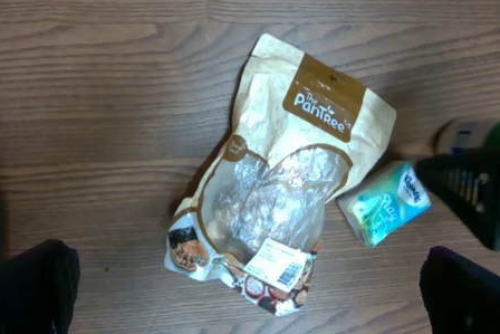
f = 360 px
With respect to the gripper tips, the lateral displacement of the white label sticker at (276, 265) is 1.0 in to the right.
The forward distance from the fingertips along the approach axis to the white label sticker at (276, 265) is 6.3 in.
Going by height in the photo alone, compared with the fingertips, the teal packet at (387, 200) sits higher.
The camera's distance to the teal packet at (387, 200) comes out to 13.0 in.
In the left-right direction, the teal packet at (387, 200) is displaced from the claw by 5.0 in to the right.
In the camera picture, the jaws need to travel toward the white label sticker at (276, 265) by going down.
